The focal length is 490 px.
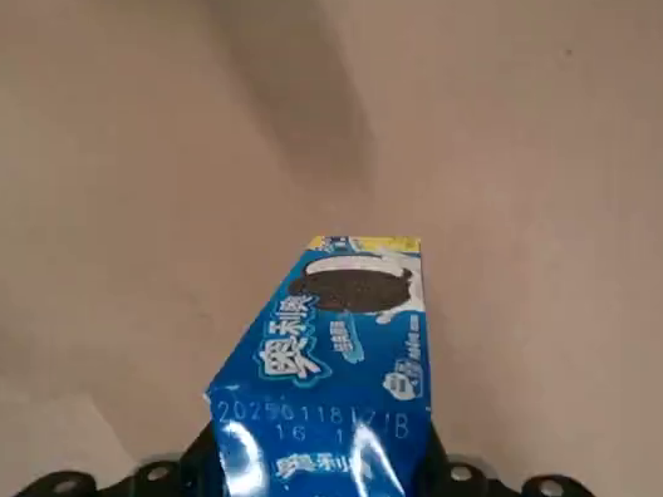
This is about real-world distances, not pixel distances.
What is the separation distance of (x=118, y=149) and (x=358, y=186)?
0.221 m

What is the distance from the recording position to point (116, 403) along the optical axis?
1.819 feet

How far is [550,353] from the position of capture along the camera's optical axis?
17.46 inches

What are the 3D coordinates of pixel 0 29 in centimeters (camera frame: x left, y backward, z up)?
(28.2, -43.4, 18.7)

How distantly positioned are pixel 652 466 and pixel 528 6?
1.472 feet

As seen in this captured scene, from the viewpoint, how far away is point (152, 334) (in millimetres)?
513

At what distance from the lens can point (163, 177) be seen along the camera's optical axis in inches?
17.83

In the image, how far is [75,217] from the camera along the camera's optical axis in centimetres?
48.3

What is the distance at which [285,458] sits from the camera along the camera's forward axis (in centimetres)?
11.6

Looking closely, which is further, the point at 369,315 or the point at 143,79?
the point at 143,79

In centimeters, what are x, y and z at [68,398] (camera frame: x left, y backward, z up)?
(30.3, -56.5, -17.3)

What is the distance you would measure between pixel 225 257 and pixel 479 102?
0.869ft

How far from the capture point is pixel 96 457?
59.0 cm

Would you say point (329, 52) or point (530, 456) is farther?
point (530, 456)

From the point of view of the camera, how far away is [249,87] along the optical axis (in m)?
0.413

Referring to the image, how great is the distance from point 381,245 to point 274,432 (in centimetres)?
12.4

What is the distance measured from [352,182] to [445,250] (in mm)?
101

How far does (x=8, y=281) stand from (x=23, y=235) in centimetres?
6.2

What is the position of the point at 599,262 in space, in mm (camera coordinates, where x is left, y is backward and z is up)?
(-231, -408, -12)

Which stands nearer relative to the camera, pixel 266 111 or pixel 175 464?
pixel 175 464

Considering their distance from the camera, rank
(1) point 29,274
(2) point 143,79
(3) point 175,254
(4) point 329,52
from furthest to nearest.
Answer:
1. (1) point 29,274
2. (3) point 175,254
3. (2) point 143,79
4. (4) point 329,52

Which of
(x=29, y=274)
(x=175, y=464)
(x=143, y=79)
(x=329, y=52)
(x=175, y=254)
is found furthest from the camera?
(x=29, y=274)

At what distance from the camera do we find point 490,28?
14.42 inches
